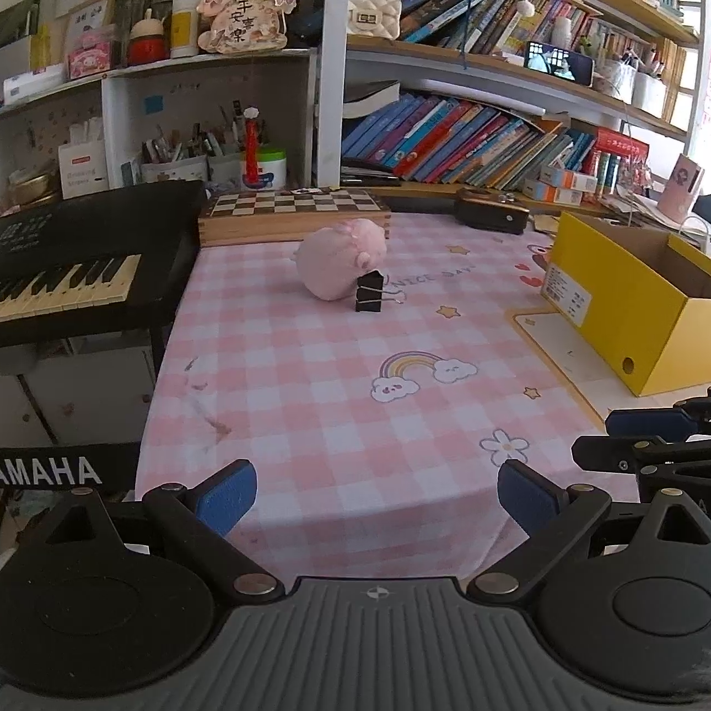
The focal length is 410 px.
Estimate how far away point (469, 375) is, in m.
0.367
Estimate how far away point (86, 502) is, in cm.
7.5
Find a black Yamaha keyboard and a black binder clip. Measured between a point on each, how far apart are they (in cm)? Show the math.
Black Yamaha keyboard: at (54, 264), depth ≈ 45.7 cm
Black binder clip: at (369, 292), depth ≈ 42.6 cm
Difference across the image ≈ 47.1 cm
Depth difference = 45.7 − 42.6 = 3.1 cm
Total distance = √(difference across the image² + depth difference²) = √(47.1² + 3.1²) = 47.2 cm
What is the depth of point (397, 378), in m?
0.355
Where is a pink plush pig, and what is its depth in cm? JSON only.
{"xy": [342, 264], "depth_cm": 39.5}
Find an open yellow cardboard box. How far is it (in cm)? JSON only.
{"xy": [643, 297], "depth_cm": 33.9}
